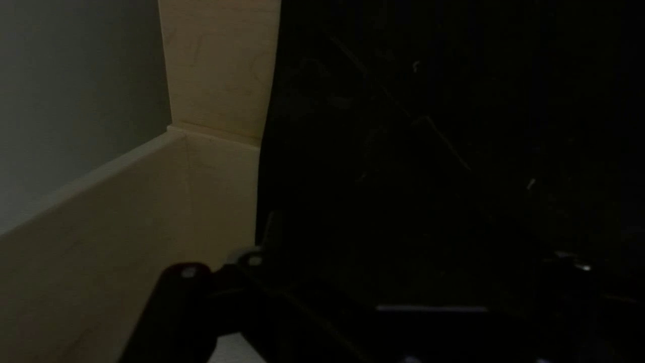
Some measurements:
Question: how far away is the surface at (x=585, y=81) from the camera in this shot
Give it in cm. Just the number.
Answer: 23.7

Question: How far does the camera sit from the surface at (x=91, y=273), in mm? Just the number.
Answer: 283

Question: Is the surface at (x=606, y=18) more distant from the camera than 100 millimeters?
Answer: Yes.

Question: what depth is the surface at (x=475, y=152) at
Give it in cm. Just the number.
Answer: 27.9

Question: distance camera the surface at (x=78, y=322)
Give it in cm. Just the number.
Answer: 28.2

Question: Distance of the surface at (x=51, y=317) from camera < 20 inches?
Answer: Yes.

